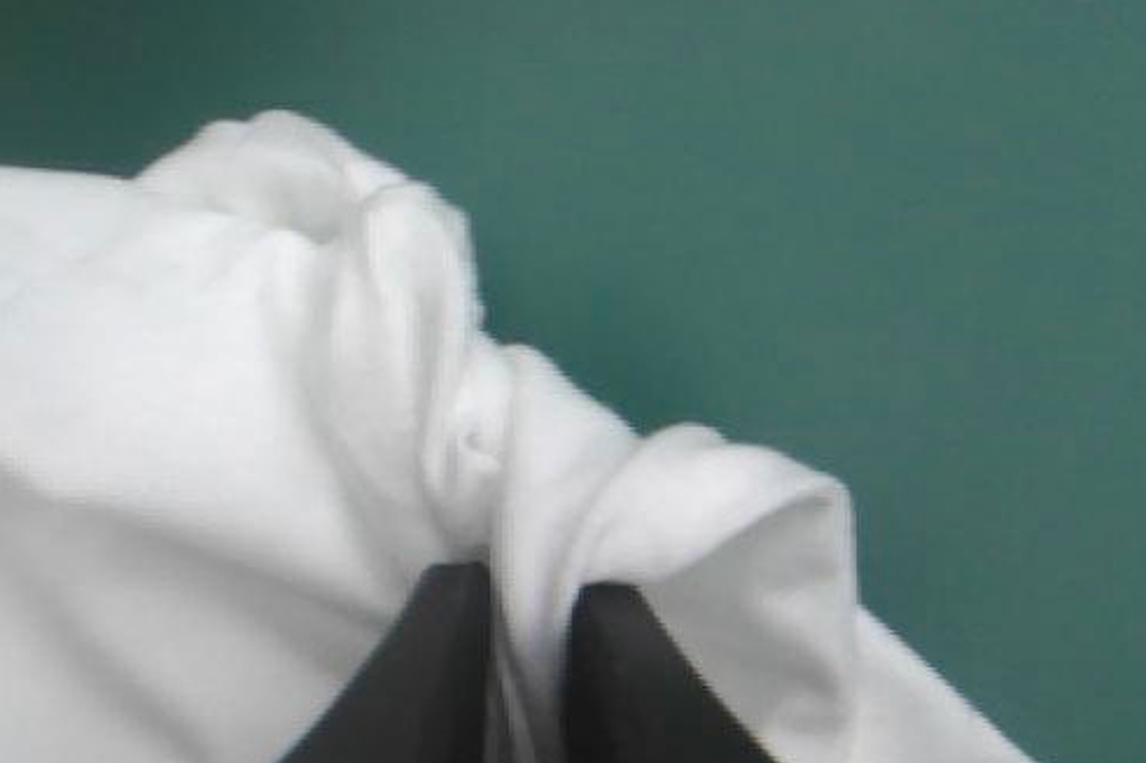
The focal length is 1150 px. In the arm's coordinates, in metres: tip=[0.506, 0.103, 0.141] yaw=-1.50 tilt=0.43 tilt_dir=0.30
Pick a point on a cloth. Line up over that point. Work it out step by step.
Cloth: at (129, 446)
Where the gripper would land: (525, 647)
Gap right in the picture ≈ -0.051 m
Gap up in the picture ≈ 0.020 m
Picture right, in the arm's axes = (cos(yaw), sin(yaw)) = (cos(-1.50), sin(-1.50)) = (0.071, -0.997)
Picture up, in the arm's axes = (-sin(yaw), cos(yaw)) = (0.997, 0.071)
Move = gap right · picture right + gap up · picture up = -0.051 · (0.071, -0.997) + 0.020 · (0.997, 0.071) = (0.016, 0.052) m
Goal = tip + move = (0.506, 0.103) + (0.016, 0.052) = (0.522, 0.155) m
Distance to move = √(0.016² + 0.052²) = 0.054 m
Lined up before moving (within 0.02 m)? 0.054 ≥ 0.02, so no
